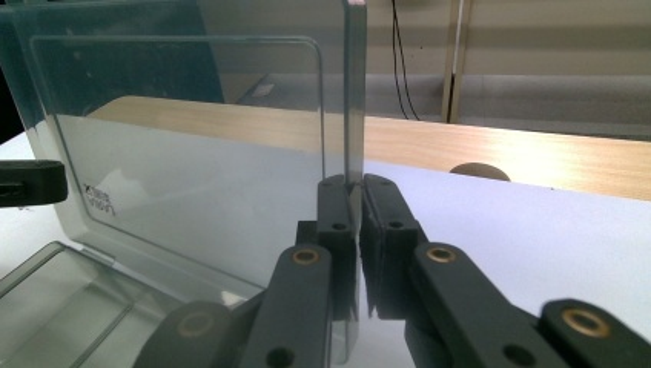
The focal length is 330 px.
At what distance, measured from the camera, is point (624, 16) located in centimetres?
105.9

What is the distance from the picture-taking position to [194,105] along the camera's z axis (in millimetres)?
156

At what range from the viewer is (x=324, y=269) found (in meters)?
0.067

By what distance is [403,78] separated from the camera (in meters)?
1.416

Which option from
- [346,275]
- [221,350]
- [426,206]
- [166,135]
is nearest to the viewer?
[221,350]

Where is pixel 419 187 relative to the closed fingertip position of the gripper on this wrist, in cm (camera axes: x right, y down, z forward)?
(6.3, -0.3, 14.1)

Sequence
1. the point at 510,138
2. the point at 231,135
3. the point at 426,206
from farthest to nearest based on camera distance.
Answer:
the point at 510,138
the point at 426,206
the point at 231,135

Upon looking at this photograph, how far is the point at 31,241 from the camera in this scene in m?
0.271

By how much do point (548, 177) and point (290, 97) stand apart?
0.836 ft

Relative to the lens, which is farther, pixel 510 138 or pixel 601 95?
pixel 601 95

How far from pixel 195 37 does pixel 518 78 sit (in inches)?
60.16

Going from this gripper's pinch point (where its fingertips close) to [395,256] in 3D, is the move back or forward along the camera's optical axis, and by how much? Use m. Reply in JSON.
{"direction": "back", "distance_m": 0.035}

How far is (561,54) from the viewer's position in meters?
1.183

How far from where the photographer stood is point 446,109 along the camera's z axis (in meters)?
1.448

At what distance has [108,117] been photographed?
18.7 cm

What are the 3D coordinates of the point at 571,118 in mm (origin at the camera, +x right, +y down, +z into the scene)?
(1060, -278, 1421)

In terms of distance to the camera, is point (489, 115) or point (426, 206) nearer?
point (426, 206)

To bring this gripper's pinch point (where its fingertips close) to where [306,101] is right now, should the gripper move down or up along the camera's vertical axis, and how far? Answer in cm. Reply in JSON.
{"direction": "up", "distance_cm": 3.4}

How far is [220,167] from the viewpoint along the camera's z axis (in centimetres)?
16.5

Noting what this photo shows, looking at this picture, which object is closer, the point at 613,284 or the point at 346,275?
the point at 346,275

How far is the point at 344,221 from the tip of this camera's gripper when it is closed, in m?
0.031

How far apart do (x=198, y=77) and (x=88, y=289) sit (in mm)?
177

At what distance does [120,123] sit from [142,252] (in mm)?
82

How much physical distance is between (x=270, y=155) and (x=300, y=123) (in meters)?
0.026

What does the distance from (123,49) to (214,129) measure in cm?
6.2

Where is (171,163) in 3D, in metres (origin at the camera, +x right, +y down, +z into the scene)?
(-0.083, -0.011, 0.180)

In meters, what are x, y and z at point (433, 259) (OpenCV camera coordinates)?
(0.023, 0.016, 0.069)
